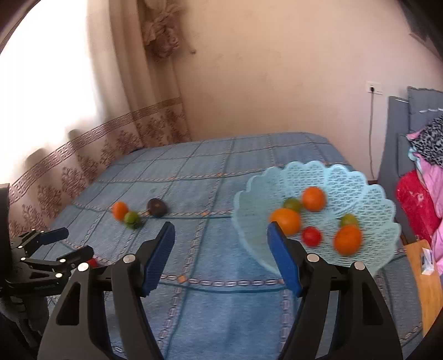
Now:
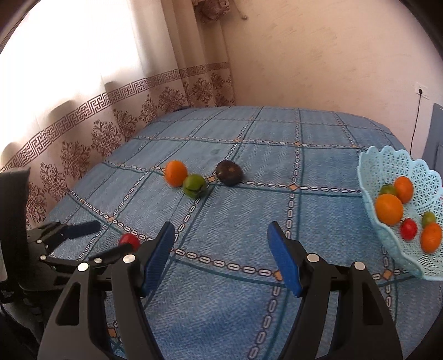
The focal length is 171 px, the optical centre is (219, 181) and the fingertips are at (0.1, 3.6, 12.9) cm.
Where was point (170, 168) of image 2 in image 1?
[116, 208]
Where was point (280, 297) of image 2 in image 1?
[181, 294]
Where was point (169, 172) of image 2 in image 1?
[115, 211]
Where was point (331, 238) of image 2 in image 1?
[227, 251]
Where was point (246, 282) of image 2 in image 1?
[160, 284]
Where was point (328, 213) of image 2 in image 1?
[229, 231]
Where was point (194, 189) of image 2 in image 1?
[131, 222]
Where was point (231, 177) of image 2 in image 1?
[157, 211]
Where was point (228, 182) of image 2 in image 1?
[155, 215]
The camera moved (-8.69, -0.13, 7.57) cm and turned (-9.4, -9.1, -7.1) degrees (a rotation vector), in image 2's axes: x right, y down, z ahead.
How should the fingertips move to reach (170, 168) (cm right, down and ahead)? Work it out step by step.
Same point in image 1: (116, 208)
Lens distortion: too large to triangulate
Estimated depth ≈ 25.6 cm
Right of the camera ≈ -7.5 cm
Down from the camera ≈ -2.1 cm
From the fingertips = (right, down, depth) - fingertips = (-7.5, -2.1, 25.6) - (0.1, 3.6, 12.9) = (-7.6, -5.7, 12.7) cm
Between the fingers? no
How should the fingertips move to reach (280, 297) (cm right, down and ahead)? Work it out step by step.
Same point in image 1: (181, 294)
Lens distortion: too large to triangulate
Estimated depth ≈ 12.1 cm
Right of the camera ≈ 5.5 cm
Down from the camera ≈ 10.4 cm
From the fingertips = (right, down, depth) - fingertips = (5.5, 10.4, 12.1) - (0.1, 3.6, 12.9) = (5.4, 6.8, -0.8) cm
Between the fingers? no
